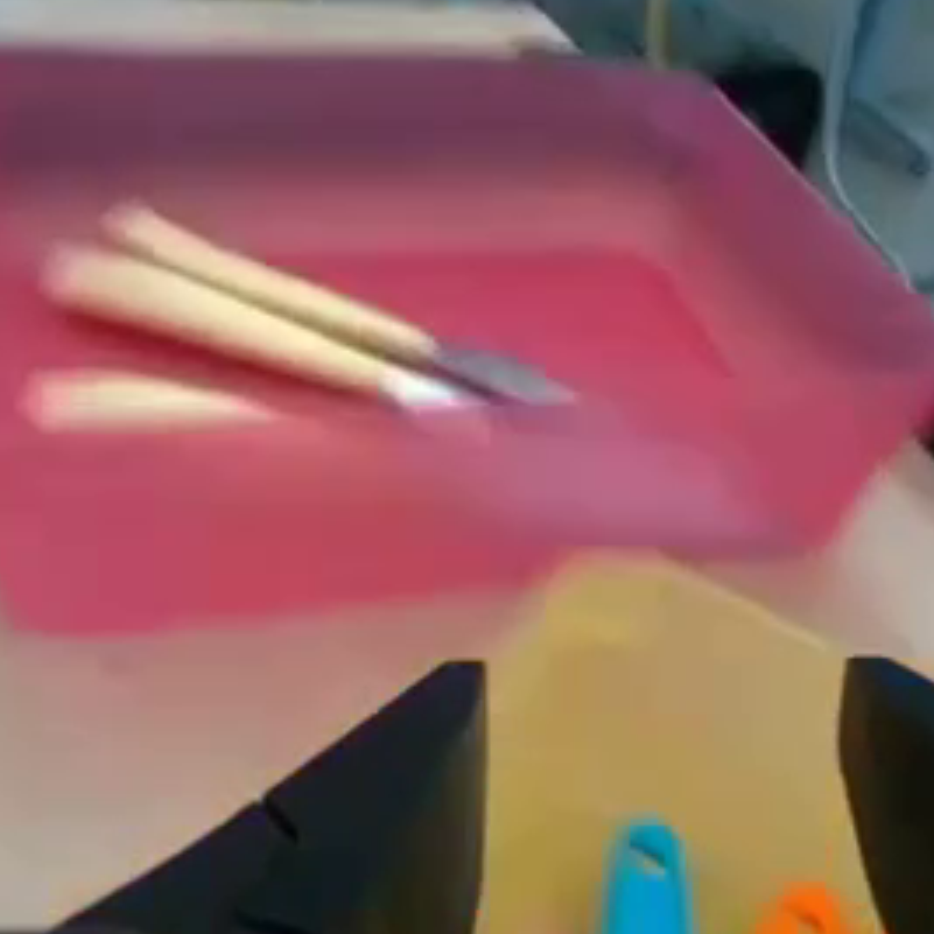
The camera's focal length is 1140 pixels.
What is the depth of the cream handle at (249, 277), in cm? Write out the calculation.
Actual size: about 11.3 cm
Edge pixels: (106, 214), (433, 358)
Size in pixels = sqrt((433 - 106)^2 + (358 - 214)^2) = 357 px
Depth = focal length * actual size / size in pixels = 1140 * 11.3 / 357 = 36.1 cm
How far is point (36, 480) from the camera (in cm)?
22.8
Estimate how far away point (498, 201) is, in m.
0.426
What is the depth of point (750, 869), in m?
0.228
